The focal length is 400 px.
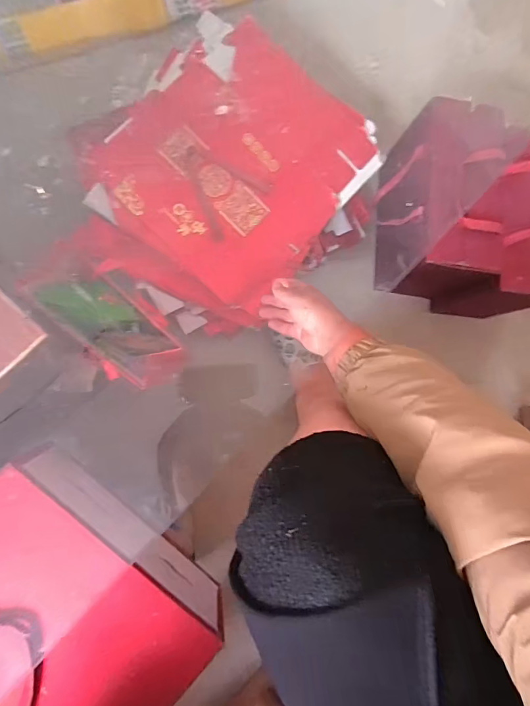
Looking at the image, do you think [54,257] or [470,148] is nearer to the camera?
[470,148]

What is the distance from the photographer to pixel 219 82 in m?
0.65

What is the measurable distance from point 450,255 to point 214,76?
471 millimetres

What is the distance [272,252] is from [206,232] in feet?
0.36

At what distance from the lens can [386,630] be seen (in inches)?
9.51

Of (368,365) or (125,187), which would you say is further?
(125,187)

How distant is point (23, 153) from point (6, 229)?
0.698ft

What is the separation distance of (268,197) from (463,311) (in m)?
0.41

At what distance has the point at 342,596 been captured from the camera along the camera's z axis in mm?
236

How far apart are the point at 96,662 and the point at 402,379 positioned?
1.426ft

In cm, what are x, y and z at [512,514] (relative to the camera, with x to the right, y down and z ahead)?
(15.1, 9.8, 24.4)

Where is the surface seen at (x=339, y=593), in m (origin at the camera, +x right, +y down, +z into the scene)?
(0.044, 0.142, 0.237)

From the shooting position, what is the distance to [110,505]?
19.48 inches

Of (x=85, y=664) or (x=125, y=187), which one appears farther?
(x=125, y=187)

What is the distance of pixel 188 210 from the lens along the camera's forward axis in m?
0.63

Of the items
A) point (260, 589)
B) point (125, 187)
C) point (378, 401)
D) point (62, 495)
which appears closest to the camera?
point (260, 589)

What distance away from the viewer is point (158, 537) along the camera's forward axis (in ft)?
1.70

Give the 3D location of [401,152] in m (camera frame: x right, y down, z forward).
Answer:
(0.245, -0.359, 0.717)

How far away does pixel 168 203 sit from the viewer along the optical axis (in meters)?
0.63

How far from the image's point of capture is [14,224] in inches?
40.57

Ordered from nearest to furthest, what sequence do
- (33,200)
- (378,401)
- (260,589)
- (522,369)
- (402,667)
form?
(402,667), (260,589), (378,401), (522,369), (33,200)

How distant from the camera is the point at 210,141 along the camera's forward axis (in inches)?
25.03

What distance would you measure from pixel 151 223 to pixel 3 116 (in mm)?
527
